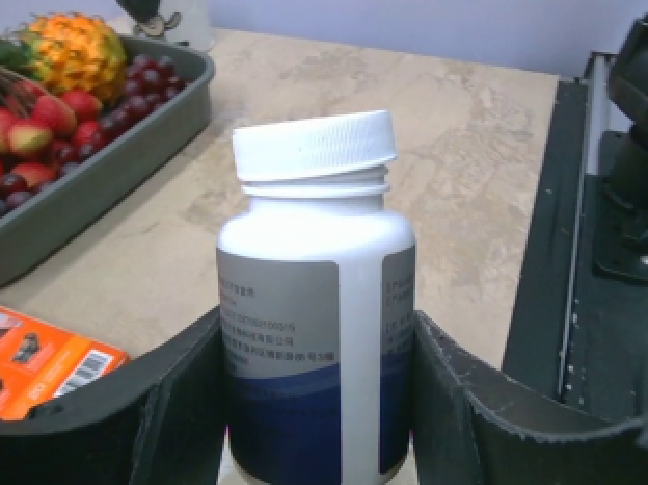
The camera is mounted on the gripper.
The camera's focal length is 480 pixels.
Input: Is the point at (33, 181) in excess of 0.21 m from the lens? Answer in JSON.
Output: {"value": true}
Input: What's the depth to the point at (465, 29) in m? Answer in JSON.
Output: {"value_m": 0.640}
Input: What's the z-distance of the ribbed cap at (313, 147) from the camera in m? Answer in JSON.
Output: {"value_m": 0.101}
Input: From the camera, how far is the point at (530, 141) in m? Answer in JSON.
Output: {"value_m": 0.486}
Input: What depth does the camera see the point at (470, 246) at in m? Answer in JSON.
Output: {"value_m": 0.389}
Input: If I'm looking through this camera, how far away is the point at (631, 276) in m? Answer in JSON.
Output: {"value_m": 0.340}
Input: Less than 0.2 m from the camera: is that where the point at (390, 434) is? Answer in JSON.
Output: {"value": true}
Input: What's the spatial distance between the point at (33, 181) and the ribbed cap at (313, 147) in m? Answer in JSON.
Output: {"value_m": 0.415}
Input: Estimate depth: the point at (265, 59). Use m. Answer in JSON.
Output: {"value_m": 0.656}
